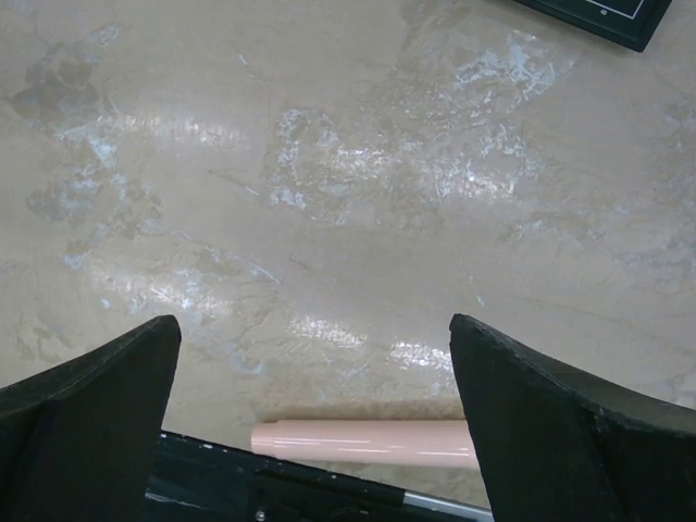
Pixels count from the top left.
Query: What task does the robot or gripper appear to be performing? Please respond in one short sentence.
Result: The open gripper appears to be positioned to pick up a cylindrical object.
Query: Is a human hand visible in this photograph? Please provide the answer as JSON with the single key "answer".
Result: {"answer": "no"}
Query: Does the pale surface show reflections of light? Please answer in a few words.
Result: Yes, it shows bright reflections.
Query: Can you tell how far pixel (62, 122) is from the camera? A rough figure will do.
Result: about 377 mm
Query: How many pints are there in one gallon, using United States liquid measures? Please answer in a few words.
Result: Eight pints.
